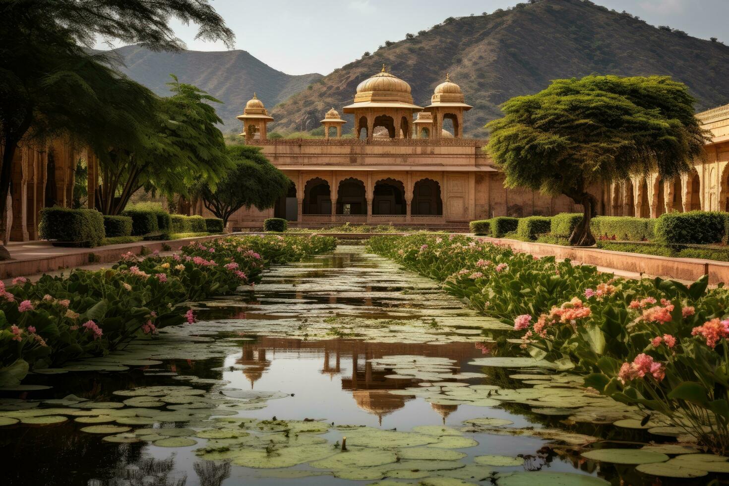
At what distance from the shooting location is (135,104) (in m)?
14.3

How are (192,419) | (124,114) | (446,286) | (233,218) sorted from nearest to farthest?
(192,419), (446,286), (124,114), (233,218)

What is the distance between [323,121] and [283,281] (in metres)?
44.4

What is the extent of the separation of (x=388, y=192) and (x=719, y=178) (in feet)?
79.8

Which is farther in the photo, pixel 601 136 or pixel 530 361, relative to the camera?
pixel 601 136

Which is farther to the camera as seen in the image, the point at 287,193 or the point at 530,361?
the point at 287,193

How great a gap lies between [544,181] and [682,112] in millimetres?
3803

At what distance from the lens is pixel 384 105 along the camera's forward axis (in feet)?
166

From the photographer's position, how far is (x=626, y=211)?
144 ft

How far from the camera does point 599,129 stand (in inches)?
813

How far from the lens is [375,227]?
144 ft

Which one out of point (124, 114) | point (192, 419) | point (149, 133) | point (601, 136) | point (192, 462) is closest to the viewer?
point (192, 462)

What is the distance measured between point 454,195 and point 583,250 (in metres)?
29.5

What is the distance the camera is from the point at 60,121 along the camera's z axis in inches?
528

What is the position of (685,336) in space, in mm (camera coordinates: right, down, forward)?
(1507, 439, 4020)

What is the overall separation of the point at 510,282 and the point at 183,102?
1686cm

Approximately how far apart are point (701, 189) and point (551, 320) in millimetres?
29114

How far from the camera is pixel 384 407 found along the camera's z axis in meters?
4.12

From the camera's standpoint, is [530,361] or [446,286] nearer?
[530,361]

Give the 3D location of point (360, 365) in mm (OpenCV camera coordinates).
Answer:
(-23, 765, 5359)

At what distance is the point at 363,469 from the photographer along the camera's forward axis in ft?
9.91

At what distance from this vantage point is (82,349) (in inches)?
206

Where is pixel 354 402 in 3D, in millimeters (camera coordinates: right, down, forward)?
(-50, 791, 4250)
